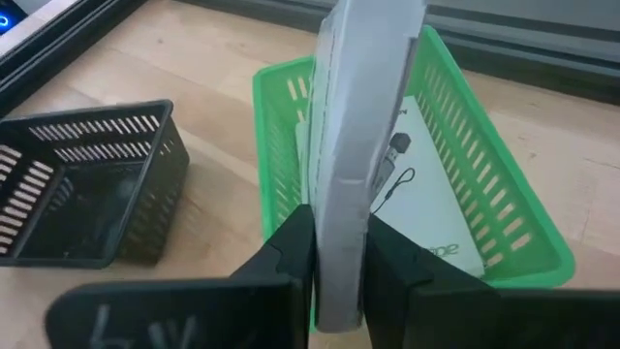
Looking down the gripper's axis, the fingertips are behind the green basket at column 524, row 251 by 0.5 in.
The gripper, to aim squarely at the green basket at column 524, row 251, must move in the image down.
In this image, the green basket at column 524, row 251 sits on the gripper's right.
